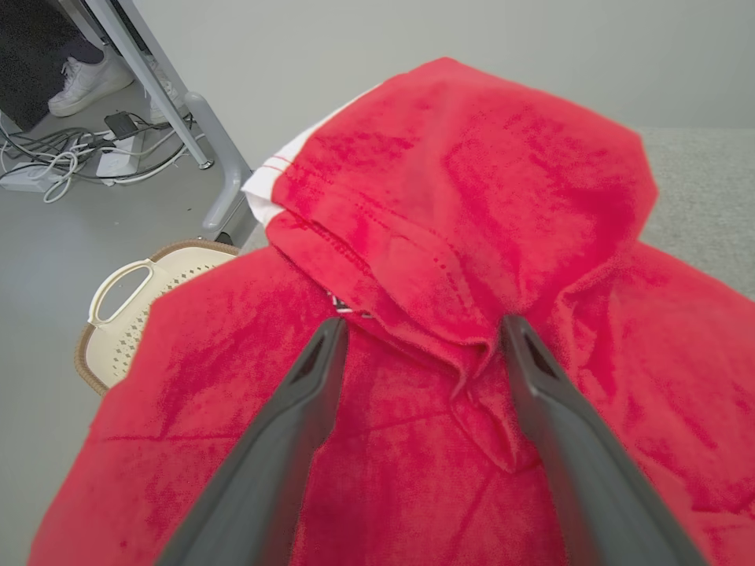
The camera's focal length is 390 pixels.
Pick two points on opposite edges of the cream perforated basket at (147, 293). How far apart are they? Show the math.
Actual span ≈ 23.1 cm
Edges: (77, 369), (196, 240)
Span in the image = √((196 - 77)² + (369 - 240)²) = 176 px
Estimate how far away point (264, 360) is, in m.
0.11
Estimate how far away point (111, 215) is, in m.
0.98
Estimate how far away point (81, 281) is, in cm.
85.7
